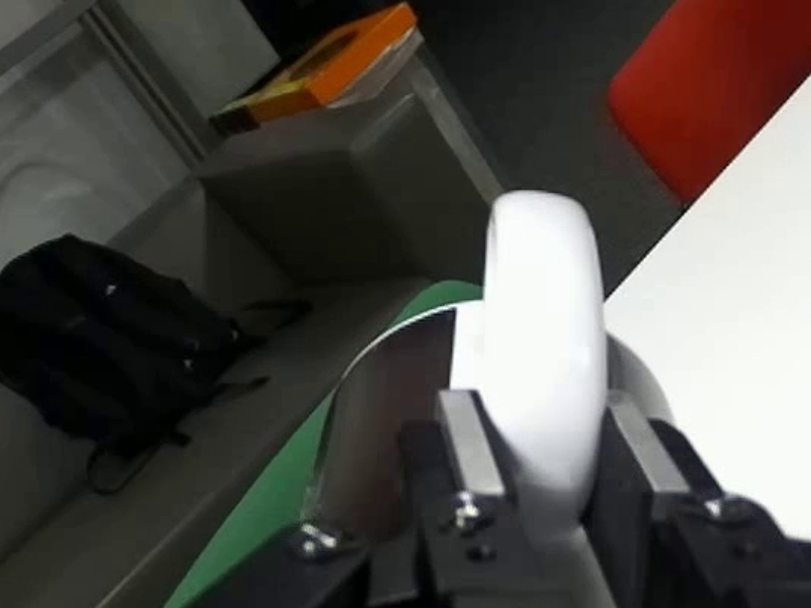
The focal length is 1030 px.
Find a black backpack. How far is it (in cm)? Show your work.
Location: (107, 344)
Endpoints: (38, 408), (180, 282)
Apparent size = √((180 - 38)² + (408 - 282)²) = 190 px
Actual size ≈ 35.0 cm
Depth = focal length × actual size / apparent size = 1030 × 35.0 / 190 = 189.7 cm
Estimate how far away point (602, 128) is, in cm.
285.8
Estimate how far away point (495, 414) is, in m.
0.159
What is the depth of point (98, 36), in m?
2.565
